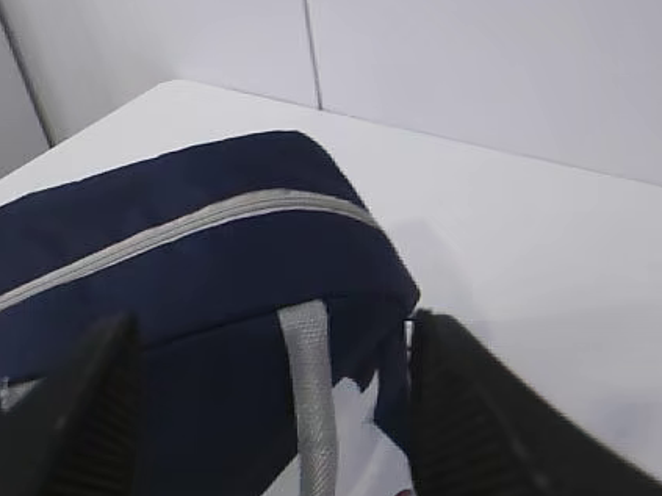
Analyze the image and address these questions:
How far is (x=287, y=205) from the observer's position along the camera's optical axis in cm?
36.3

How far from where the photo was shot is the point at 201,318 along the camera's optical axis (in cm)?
31.9

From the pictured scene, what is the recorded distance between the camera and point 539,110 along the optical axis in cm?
69.5

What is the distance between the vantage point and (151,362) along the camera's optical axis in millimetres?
310

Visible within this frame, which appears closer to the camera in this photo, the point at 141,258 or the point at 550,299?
the point at 141,258

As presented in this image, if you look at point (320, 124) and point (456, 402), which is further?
point (320, 124)

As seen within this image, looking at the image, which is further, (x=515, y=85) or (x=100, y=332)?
(x=515, y=85)

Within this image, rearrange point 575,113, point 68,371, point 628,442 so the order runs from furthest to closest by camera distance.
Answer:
point 575,113 → point 628,442 → point 68,371

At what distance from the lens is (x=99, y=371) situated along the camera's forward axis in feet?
0.311

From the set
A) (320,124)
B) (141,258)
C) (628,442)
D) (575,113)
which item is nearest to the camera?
(141,258)

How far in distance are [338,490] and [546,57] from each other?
0.413m

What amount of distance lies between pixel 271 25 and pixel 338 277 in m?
0.574

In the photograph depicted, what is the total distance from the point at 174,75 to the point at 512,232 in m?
0.563

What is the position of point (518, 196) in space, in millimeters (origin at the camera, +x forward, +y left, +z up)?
(691, -165, 46)

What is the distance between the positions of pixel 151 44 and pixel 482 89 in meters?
0.502

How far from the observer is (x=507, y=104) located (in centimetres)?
71.2

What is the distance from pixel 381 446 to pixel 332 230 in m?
0.159

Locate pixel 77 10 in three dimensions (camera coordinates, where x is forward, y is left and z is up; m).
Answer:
(1.081, 0.369, 0.346)

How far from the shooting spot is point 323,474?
12.93 inches

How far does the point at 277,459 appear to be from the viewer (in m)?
0.353

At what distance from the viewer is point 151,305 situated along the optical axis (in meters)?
0.325

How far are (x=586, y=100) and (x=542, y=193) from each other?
0.086 meters

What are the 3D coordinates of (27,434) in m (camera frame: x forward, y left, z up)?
(0.082, 0.033, -0.020)
